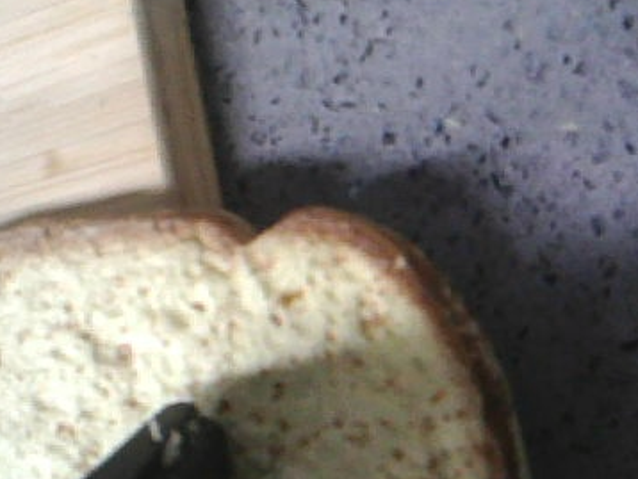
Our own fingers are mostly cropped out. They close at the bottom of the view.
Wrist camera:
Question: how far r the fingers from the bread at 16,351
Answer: I estimate 7.1 cm.

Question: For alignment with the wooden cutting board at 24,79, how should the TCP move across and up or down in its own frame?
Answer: Go 7.5 cm left and 3.8 cm up.

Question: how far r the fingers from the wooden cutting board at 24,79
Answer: I estimate 10.4 cm.

